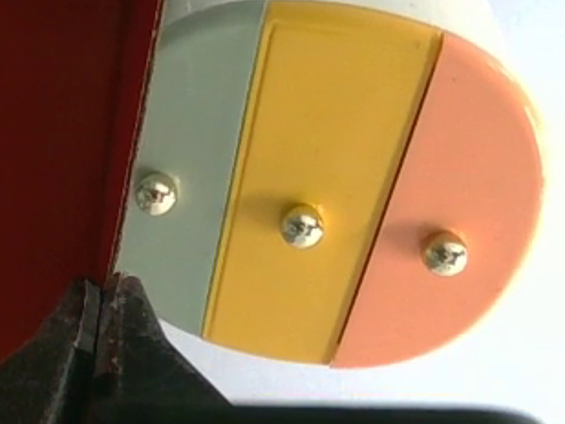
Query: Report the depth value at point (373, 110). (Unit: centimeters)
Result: 38.8 centimeters
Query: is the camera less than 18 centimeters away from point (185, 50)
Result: no
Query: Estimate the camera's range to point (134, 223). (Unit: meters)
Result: 0.434 meters
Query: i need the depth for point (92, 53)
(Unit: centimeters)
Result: 13.6 centimeters
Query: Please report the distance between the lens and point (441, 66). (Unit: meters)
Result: 0.374 meters
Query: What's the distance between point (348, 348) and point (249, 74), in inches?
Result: 7.2 inches
